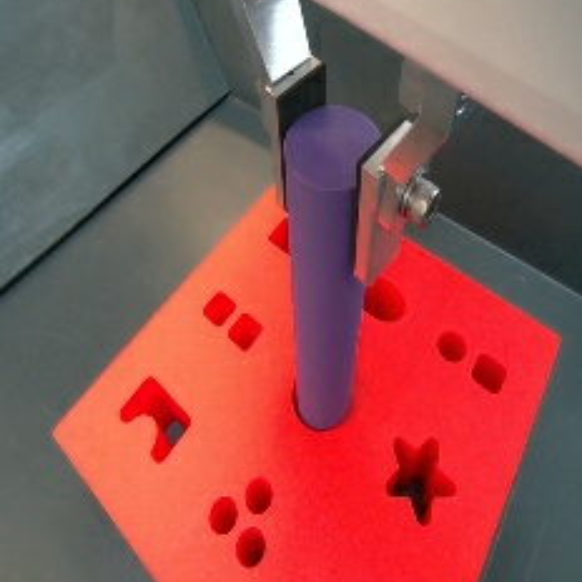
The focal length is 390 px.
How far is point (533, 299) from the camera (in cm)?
32.3
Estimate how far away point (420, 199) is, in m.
0.107
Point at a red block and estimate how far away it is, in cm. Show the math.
Pixel: (191, 440)
Edges: (110, 366), (506, 503)
Span in pixels = √((506 − 110)² + (503 − 366)²) = 419 px
Actual span ≈ 24.3 cm
Depth = focal length × actual span / span in pixels = 390 × 24.3 / 419 = 22.6 cm
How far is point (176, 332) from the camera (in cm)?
26.2
